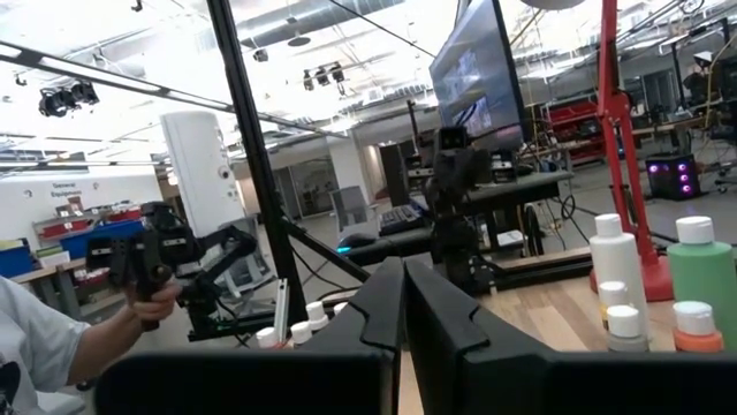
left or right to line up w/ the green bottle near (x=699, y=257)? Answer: Right, judging by the image.
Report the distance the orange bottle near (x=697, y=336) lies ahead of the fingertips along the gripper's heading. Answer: 17.6 centimetres.
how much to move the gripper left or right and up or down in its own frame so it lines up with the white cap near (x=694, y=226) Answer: Aligning the claw with the white cap near (x=694, y=226) in the tool frame takes 31.2 centimetres to the right and 8.9 centimetres down.
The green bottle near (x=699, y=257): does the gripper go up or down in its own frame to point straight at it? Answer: In the gripper frame, the vertical direction toward the green bottle near (x=699, y=257) is down.
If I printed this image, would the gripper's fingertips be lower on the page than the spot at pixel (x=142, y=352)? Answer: No.
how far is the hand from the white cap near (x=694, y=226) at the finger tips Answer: Around 40.6 centimetres, I'd say.
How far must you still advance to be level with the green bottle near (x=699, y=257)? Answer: Estimated 22.4 centimetres.
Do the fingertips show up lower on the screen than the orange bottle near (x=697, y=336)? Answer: No.
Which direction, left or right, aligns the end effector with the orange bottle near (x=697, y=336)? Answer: Easy: right.
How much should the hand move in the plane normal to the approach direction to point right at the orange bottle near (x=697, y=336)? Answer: The gripper should go 28.2 centimetres to the right and 16.6 centimetres down.
